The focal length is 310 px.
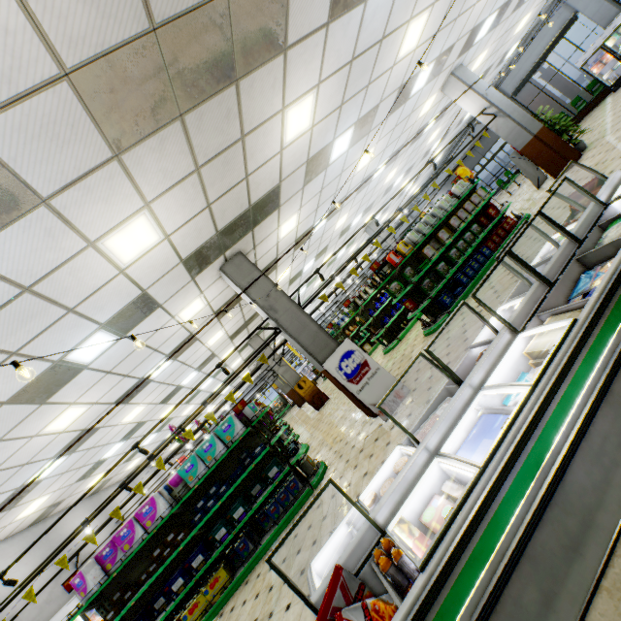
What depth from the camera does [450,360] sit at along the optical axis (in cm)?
584

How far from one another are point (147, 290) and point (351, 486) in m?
5.01

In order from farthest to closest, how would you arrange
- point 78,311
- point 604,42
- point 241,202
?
point 604,42 > point 241,202 > point 78,311

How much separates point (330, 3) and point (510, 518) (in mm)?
5935

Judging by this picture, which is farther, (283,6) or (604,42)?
(604,42)

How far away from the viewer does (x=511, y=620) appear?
156 centimetres

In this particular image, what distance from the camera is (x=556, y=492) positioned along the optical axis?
1.76 metres

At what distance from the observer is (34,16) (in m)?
2.21

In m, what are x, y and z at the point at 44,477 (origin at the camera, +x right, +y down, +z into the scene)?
(-7.12, 4.47, 8.30)

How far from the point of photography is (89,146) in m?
3.13

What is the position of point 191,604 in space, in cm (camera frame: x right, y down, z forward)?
(-222, 551, 581)

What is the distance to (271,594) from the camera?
15.2ft

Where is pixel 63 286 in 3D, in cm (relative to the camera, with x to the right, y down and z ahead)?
(-331, -32, 416)

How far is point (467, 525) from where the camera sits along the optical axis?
1.57 metres

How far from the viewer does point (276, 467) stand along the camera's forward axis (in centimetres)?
670

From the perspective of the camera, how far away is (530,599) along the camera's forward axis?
1.59m

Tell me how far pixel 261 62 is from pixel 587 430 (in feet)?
16.6

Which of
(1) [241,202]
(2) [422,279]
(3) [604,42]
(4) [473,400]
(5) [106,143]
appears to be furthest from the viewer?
(3) [604,42]

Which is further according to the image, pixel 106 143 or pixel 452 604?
pixel 106 143

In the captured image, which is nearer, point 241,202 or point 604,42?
point 241,202

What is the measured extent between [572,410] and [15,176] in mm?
4713

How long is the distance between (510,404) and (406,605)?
1418 mm

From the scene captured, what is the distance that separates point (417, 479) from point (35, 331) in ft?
17.0
